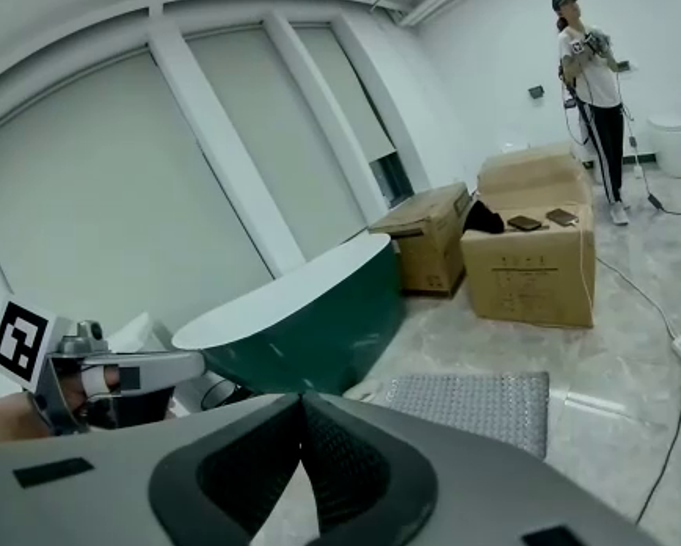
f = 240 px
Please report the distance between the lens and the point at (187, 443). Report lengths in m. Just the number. 0.05
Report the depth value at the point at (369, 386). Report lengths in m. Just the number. 1.03
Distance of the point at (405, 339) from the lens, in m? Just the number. 1.30
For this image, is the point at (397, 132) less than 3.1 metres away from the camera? Yes
